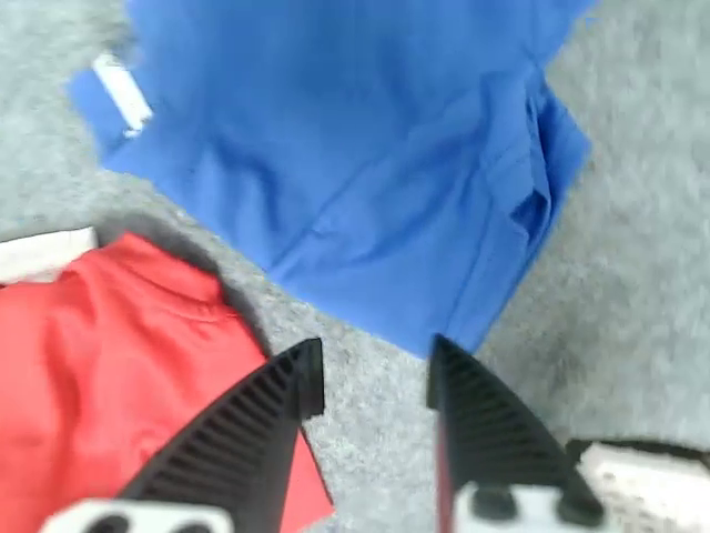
1. What's the distance to the surface at x=463, y=269 from the camera position? Measure in inches. No need to be exact. Just the number.
8
2. Has the surface at x=85, y=202 got more than 5 in of space between it and the camera? Yes or no?
yes
3. The surface at x=274, y=314 or the surface at x=98, y=292, farther from camera?
surface at x=274, y=314
4. Tell which is farther away: the surface at x=642, y=448 or the surface at x=506, y=205.
surface at x=642, y=448
